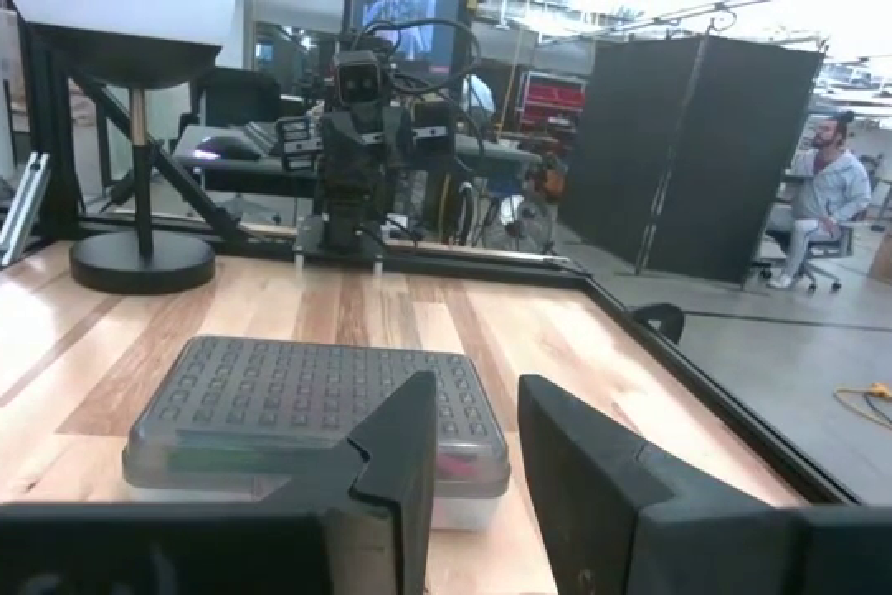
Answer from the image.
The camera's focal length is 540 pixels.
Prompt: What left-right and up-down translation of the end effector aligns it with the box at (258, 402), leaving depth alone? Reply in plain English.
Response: Needs 10.9 cm to the left and 10.9 cm down to point at the box at (258, 402).

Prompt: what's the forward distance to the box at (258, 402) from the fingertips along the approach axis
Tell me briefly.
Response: 17.6 cm forward.

